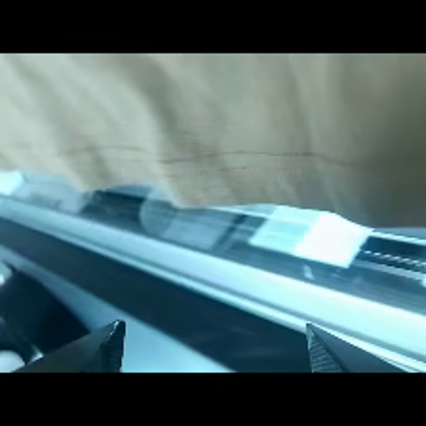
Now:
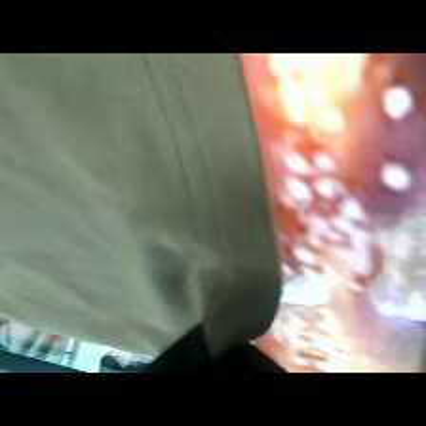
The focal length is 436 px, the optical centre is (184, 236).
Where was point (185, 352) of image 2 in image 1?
on the gripper
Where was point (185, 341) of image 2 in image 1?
on the gripper
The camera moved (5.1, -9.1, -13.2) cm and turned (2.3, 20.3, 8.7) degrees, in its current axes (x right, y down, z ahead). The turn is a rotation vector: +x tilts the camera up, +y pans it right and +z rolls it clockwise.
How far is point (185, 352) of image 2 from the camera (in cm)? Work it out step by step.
Match in image 1: it moves with the camera, so can't triangulate
Depth ≈ 12.9 cm
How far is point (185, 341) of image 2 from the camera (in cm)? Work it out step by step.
Match in image 1: it moves with the camera, so can't triangulate
Depth ≈ 14.0 cm
